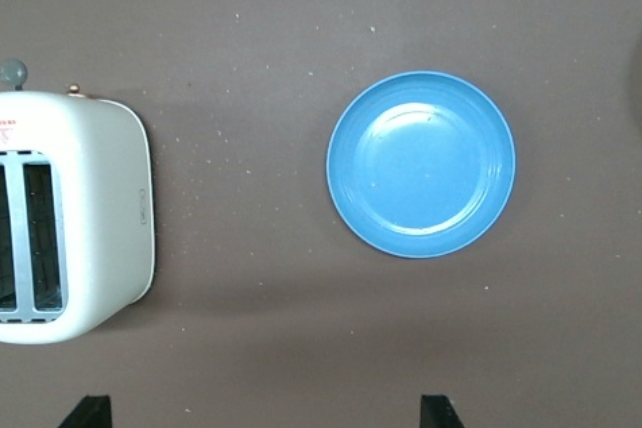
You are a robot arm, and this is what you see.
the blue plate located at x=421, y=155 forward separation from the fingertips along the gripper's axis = 41.2 cm
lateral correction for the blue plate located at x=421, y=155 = right
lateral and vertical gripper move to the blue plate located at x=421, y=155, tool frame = right: 14.0 cm, up: 8.3 cm
